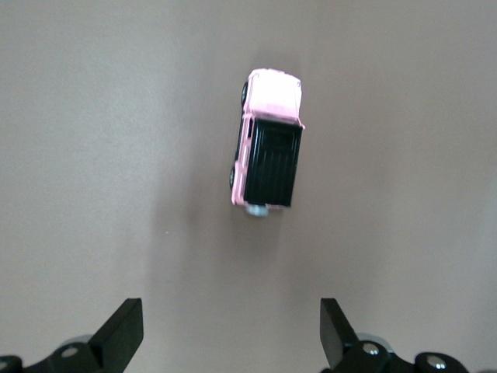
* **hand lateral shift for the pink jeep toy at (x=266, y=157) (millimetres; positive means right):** +23
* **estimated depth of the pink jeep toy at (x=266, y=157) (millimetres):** 244
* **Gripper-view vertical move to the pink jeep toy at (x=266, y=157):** up
